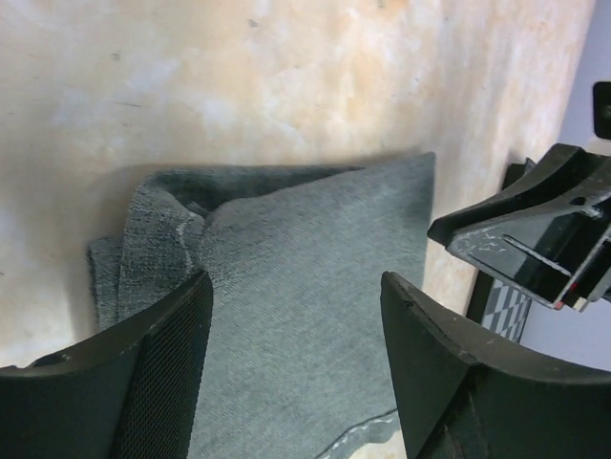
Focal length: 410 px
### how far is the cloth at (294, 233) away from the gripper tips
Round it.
7 centimeters

